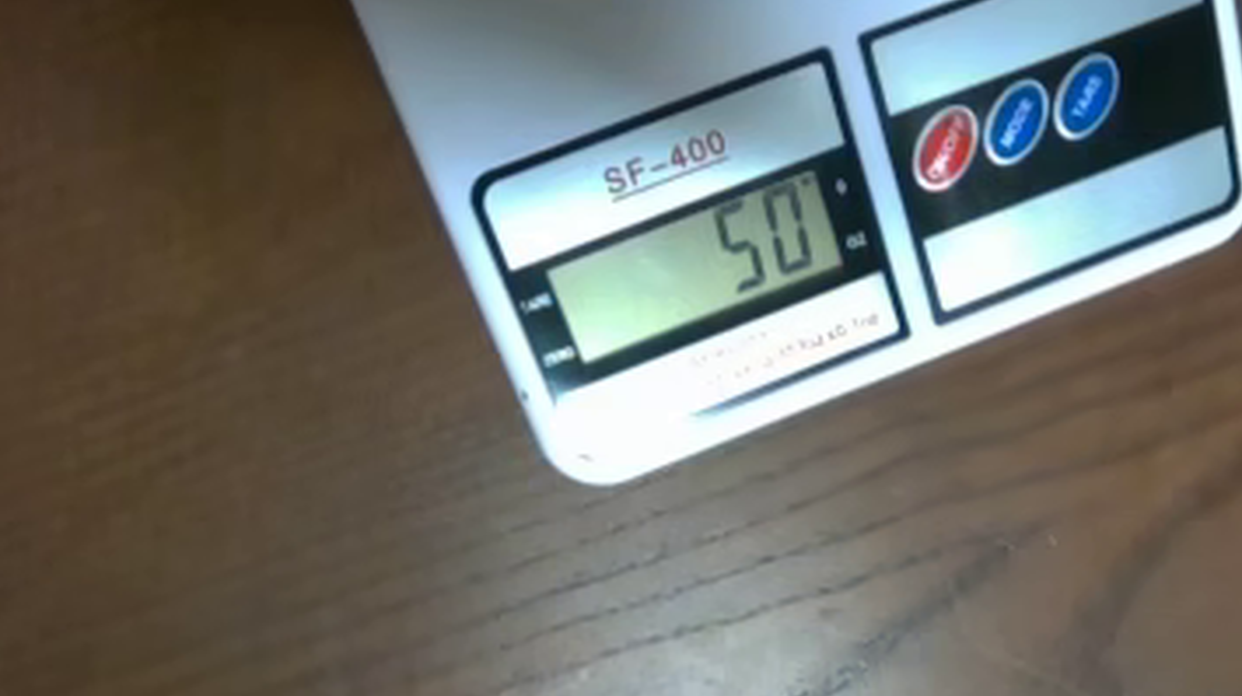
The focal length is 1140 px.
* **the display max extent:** 0.051 m.
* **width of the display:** 0.018 m.
